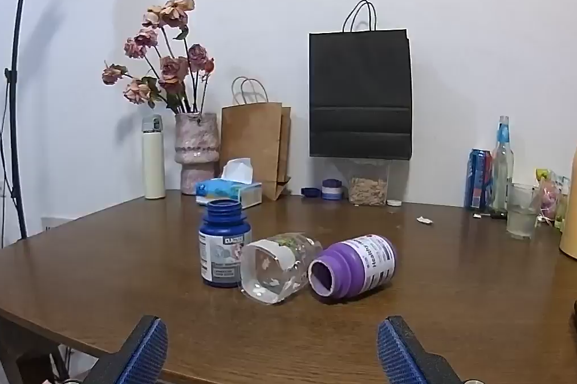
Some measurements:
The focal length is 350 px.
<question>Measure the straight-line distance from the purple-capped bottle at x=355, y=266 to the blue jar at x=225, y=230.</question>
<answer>15.1 cm</answer>
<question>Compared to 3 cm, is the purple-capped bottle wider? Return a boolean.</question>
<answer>true</answer>
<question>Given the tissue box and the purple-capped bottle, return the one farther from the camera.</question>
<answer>the tissue box</answer>
